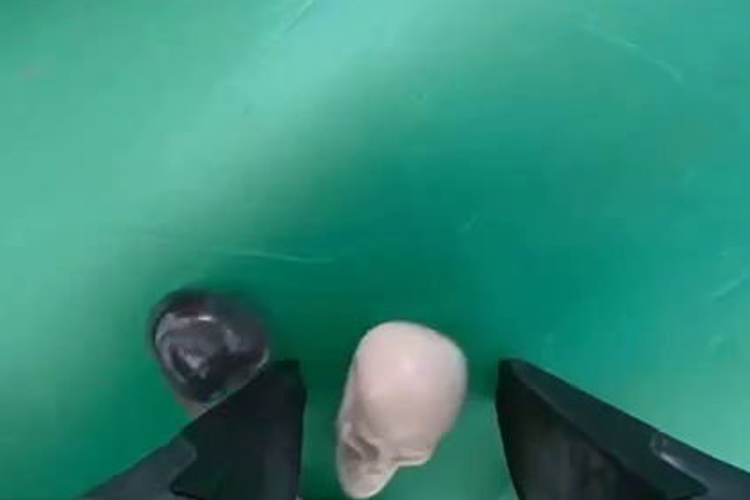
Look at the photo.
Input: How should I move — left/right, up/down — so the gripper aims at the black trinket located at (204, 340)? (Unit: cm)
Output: Roughly 3.4 cm left and 1.4 cm up.
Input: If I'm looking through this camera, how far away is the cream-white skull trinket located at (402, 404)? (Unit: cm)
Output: The camera is 9.5 cm from the cream-white skull trinket located at (402, 404).
